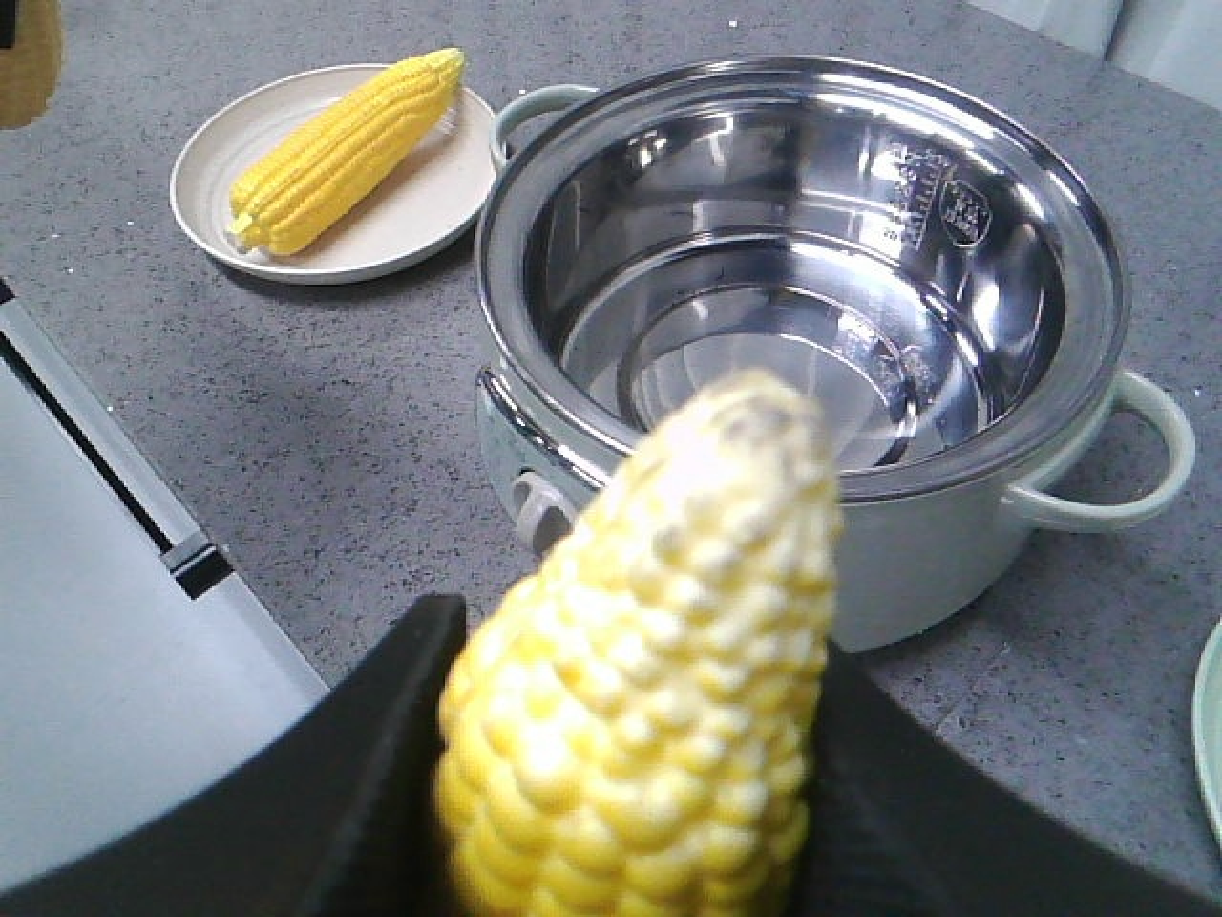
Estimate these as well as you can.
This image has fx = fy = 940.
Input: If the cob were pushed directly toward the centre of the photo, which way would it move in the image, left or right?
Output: right
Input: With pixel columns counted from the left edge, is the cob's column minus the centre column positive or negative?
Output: negative
